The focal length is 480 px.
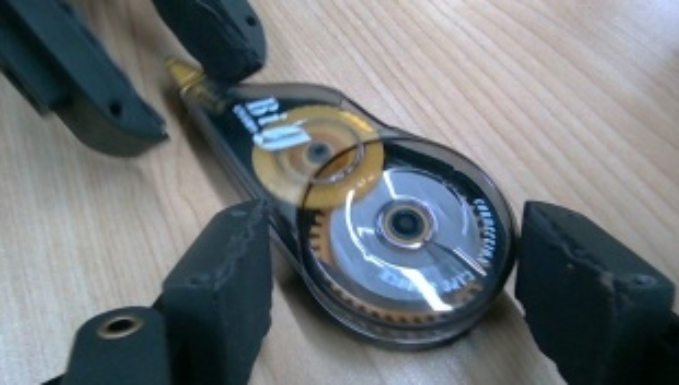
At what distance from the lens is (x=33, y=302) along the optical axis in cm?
10.4

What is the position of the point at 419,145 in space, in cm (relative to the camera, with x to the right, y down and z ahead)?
(1.7, -1.0, 9.8)

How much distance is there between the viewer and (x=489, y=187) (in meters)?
0.095

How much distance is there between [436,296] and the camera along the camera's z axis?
8.4 cm

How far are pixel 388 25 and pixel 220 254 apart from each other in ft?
0.379

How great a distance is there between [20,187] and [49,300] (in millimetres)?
33

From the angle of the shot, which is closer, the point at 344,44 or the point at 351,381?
the point at 351,381

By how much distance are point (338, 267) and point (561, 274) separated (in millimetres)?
44

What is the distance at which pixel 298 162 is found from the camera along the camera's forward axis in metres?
0.098

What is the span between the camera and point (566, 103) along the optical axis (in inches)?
5.72

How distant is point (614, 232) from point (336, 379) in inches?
3.18

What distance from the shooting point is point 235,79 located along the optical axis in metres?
0.131

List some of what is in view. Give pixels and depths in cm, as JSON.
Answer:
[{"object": "dispenser", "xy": [386, 230], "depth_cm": 8.9}]

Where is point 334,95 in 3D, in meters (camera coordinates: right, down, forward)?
(-0.001, -0.022, 0.108)

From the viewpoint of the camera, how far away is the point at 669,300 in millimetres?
62

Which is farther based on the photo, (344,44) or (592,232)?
(344,44)

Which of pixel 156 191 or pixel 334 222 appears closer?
pixel 334 222

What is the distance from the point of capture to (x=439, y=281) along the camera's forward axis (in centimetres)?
8.5
